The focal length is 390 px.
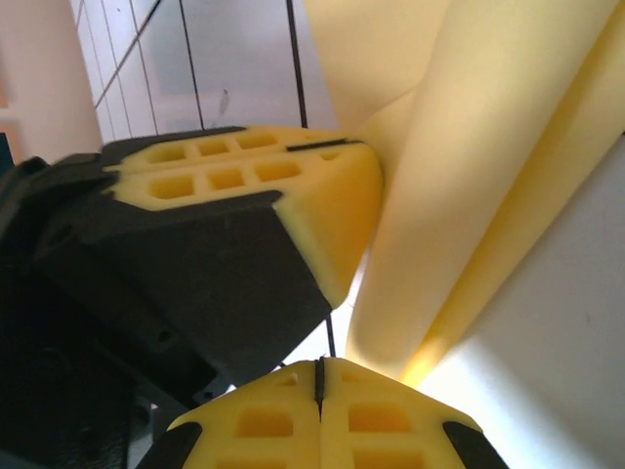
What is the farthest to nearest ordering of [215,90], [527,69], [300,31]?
1. [215,90]
2. [300,31]
3. [527,69]

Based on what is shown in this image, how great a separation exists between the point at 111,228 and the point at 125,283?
0.046ft

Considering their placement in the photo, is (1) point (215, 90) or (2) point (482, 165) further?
(1) point (215, 90)

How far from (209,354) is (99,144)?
1.860ft

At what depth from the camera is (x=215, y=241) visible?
7.4 centimetres

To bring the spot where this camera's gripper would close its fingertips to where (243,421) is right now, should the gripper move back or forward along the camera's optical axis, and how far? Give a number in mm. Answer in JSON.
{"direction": "back", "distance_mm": 23}

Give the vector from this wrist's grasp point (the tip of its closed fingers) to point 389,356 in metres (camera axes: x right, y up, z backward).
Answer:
(0.019, 0.002, -0.013)

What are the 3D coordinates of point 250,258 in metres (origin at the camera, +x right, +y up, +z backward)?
(-0.012, -0.004, -0.078)

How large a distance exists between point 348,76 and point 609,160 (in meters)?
0.069

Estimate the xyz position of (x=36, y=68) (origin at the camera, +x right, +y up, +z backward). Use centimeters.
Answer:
(-36.9, 22.7, -51.1)

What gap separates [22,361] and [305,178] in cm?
6.1

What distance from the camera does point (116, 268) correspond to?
0.069 m

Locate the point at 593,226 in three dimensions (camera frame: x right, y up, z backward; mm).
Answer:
(50, 2, -68)

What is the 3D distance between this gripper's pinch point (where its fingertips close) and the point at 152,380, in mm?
41

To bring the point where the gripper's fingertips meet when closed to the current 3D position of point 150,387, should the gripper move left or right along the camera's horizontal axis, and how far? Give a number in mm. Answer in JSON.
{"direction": "left", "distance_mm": 41}

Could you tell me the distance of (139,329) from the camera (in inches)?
3.31

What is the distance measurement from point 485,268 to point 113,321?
8.1cm

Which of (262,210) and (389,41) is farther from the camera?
(389,41)

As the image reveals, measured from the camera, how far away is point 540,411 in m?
0.084

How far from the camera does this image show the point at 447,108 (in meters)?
0.072

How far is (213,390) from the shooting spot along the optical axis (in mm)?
105

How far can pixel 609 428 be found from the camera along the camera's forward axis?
73 mm

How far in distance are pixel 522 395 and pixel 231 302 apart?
0.069 m

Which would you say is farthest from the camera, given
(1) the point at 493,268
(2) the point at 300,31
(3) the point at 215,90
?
(3) the point at 215,90

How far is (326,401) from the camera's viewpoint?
7.0 cm

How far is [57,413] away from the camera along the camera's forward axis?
6.6 centimetres

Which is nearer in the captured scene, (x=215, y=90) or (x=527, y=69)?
(x=527, y=69)
